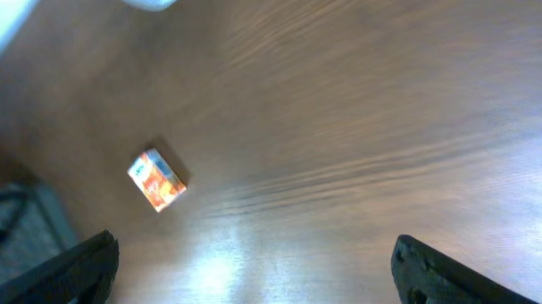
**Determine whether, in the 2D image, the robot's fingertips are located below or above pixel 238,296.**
above

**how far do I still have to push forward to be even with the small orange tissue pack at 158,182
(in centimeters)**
27.3 centimeters

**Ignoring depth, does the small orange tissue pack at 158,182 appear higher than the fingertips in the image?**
yes

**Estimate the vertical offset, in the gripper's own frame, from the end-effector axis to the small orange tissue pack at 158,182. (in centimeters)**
14.7 centimeters down

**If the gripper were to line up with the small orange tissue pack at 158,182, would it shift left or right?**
left

